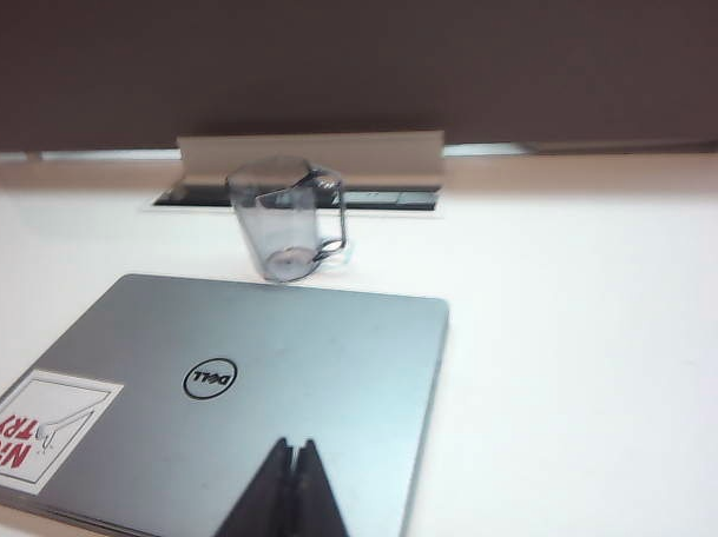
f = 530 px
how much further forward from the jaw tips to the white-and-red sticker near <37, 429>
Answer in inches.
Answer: Close to 7.6in.
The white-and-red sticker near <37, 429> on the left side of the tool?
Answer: Yes
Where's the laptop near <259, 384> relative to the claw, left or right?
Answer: Left, that's it.
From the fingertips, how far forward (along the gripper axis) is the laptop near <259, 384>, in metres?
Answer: Roughly 0.216m.
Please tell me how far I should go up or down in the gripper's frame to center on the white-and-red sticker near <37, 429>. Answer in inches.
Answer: Move the gripper 8.8in down.
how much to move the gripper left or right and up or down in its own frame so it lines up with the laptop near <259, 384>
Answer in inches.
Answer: Move the gripper 2.3in left and 7.9in down.
